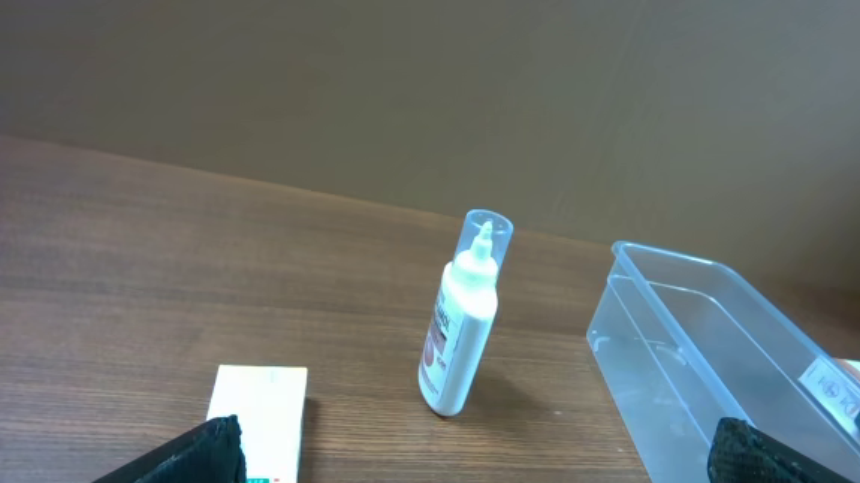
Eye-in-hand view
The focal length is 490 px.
[request] I want to know the distance between the gripper fingertips and the container at (690, 299).
1) 42.8 cm 2) 19.7 cm
[reply] 1) 42.8 cm
[request] Gripper aimed at the small white bottle, within 3 cm?
1) Yes 2) No
[reply] 2) No
[request] If the end effector travels 10 cm straight along where it's pointed, does it stop short of the small white bottle?
1) No 2) Yes
[reply] 2) Yes
